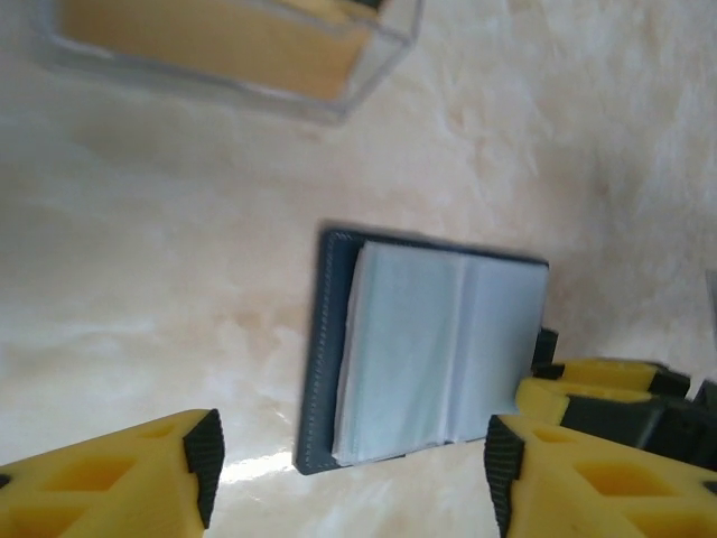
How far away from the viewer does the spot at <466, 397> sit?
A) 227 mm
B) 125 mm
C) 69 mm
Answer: A
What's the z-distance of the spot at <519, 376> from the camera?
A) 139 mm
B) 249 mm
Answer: B
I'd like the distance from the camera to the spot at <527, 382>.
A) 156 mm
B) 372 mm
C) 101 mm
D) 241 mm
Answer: D
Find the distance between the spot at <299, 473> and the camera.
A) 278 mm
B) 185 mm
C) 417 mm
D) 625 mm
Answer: B
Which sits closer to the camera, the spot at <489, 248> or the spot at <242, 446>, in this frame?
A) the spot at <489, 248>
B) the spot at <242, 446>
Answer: B
